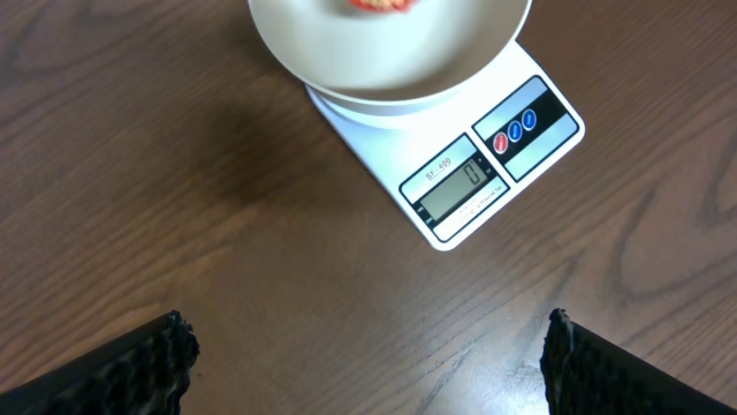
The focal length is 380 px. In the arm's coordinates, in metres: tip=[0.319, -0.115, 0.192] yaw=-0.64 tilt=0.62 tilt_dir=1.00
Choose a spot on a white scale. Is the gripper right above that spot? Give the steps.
White scale: pixel (454, 156)
Where the gripper would land: (382, 291)
Offset right in the picture ≈ 0.055 m
Offset up in the picture ≈ 0.104 m
Picture right, in the arm's axes = (cos(yaw), sin(yaw)) = (cos(-0.64), sin(-0.64)) = (0.802, -0.597)
Picture up, in the arm's axes = (-sin(yaw), cos(yaw)) = (0.597, 0.802)
Move = offset right * picture right + offset up * picture up = 0.055 * (0.802, -0.597) + 0.104 * (0.597, 0.802) = (0.106, 0.051) m
Goal = tip + move = (0.319, -0.115) + (0.106, 0.051) = (0.425, -0.064) m
Length of the move = sqrt(0.106^2 + 0.051^2) = 0.118 m
Lined up (within 0.02 m)? 0.118 >= 0.02, so no
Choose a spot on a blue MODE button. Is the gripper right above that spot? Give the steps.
Blue MODE button: pixel (527, 115)
Where the gripper would land: (382, 291)
Offset right in the picture ≈ 0.112 m
Offset up in the picture ≈ 0.136 m
Picture right, in the arm's axes = (cos(yaw), sin(yaw)) = (cos(-0.64), sin(-0.64)) = (0.802, -0.597)
Picture up, in the arm's axes = (-sin(yaw), cos(yaw)) = (0.597, 0.802)
Move = offset right * picture right + offset up * picture up = 0.112 * (0.802, -0.597) + 0.136 * (0.597, 0.802) = (0.171, 0.042) m
Goal = tip + move = (0.319, -0.115) + (0.171, 0.042) = (0.490, -0.073) m
Length of the move = sqrt(0.171^2 + 0.042^2) = 0.176 m
Lined up (within 0.02 m)? 0.176 >= 0.02, so no
